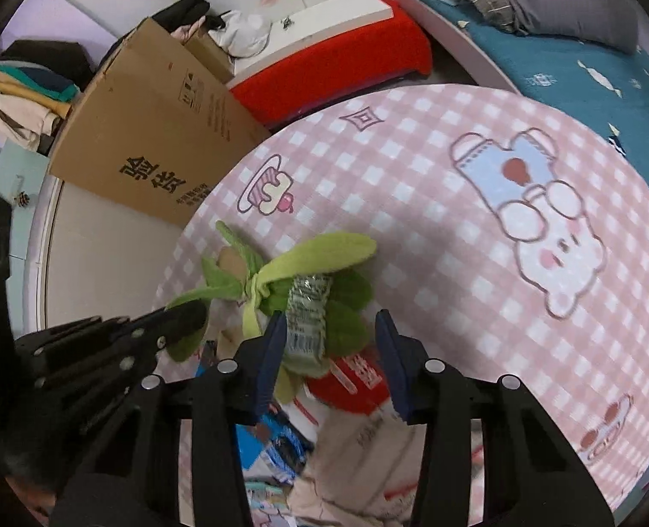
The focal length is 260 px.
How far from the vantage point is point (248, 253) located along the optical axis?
16.2cm

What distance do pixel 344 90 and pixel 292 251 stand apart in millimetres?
1025

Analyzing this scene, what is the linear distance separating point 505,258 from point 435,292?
1.89 inches

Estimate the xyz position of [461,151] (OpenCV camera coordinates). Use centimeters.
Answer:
(9.0, -7.2, 14.5)

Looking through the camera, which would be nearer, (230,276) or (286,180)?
(230,276)

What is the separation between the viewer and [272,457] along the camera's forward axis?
13.4cm

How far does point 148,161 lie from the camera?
57.7cm

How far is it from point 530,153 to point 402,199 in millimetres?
100

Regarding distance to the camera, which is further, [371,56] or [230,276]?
[371,56]

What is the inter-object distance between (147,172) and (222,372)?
785 millimetres

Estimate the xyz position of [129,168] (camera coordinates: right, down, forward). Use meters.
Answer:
(-0.562, -0.263, 0.564)

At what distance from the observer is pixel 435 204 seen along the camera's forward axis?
147mm

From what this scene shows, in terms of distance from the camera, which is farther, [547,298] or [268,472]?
[268,472]

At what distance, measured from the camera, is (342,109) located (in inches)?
7.18

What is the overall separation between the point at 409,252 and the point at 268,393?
109 millimetres

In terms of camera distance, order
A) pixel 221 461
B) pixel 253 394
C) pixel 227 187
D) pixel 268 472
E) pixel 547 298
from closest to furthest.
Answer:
pixel 221 461, pixel 253 394, pixel 547 298, pixel 268 472, pixel 227 187

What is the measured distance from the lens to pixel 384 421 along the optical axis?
10.4cm

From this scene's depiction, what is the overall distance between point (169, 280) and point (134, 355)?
0.15m

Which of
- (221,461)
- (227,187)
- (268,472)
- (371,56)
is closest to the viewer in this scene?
(221,461)

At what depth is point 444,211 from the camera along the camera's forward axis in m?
0.14

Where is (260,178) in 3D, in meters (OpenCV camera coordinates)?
(-0.051, -0.067, 0.198)

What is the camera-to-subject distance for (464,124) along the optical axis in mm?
146

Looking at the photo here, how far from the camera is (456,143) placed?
0.15 meters
